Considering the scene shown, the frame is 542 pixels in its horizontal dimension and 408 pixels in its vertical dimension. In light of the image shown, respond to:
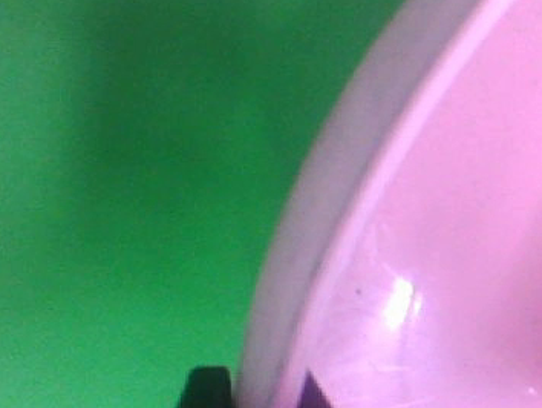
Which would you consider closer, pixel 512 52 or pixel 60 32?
pixel 512 52

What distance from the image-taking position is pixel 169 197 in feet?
0.665

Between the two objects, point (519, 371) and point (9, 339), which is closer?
point (519, 371)

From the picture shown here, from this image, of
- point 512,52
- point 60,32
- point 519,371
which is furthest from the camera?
point 60,32

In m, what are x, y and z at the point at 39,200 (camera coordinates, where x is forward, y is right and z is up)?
(0.187, -0.057, 0.001)

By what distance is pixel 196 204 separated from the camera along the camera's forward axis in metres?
0.207

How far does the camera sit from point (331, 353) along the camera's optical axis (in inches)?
4.74

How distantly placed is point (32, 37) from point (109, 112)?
25mm

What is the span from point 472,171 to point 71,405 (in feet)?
0.440

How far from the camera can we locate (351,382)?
125 millimetres

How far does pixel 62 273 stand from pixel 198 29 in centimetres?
7.1

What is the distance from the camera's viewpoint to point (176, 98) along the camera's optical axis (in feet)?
0.646

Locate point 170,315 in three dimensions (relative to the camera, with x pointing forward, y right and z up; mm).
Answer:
(212, -28, -31)

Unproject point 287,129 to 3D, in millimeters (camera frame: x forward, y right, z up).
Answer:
(215, 4, 21)

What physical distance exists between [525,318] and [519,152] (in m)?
0.033

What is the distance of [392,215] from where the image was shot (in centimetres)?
11.7

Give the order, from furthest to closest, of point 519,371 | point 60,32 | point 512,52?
point 60,32 → point 519,371 → point 512,52

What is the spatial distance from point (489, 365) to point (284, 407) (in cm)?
6.2

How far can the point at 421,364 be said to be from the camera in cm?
13.2

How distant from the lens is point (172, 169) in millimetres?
201

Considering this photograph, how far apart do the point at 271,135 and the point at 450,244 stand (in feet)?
0.314

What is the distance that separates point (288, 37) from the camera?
8.20 inches

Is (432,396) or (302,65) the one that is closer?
(432,396)
